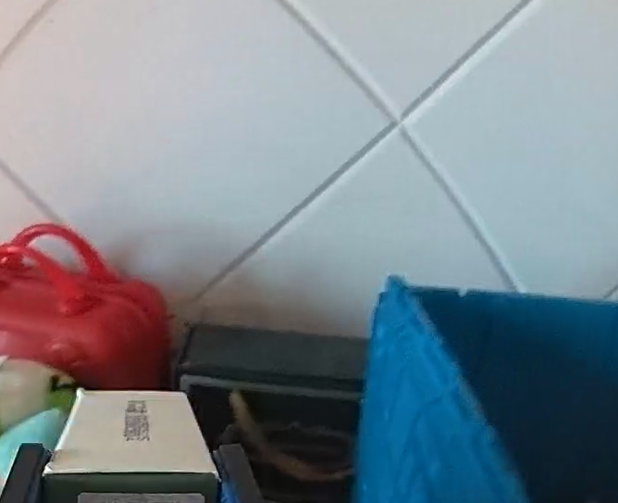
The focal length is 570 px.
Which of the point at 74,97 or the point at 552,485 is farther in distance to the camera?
the point at 74,97

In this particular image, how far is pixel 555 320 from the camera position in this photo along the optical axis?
0.57 m

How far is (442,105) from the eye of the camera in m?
0.72

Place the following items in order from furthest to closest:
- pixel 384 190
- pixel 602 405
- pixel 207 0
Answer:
pixel 384 190 > pixel 207 0 > pixel 602 405

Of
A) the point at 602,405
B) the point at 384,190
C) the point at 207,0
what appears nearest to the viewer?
the point at 602,405

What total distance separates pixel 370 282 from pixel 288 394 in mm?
240

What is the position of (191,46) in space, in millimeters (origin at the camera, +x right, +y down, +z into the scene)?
(-133, -258, 675)

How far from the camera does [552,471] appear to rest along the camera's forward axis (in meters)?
0.61

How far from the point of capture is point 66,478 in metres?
0.09

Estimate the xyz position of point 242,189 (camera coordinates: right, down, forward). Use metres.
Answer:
(-0.084, -0.080, 0.733)

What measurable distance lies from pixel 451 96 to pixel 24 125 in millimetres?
566

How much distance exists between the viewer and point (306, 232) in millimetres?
756

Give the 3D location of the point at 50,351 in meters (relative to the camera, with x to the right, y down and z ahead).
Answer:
(-0.271, 0.105, 0.551)

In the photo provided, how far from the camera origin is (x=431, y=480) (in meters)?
0.33

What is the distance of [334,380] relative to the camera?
1.984 feet

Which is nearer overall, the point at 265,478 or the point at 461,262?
the point at 265,478

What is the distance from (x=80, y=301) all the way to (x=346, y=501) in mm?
383

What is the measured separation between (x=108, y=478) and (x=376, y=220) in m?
0.69

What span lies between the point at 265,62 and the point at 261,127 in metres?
0.08

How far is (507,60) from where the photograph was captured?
2.326 ft

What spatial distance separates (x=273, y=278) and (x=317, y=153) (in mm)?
178

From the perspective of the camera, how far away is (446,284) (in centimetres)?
79.3

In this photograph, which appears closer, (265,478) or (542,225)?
(265,478)
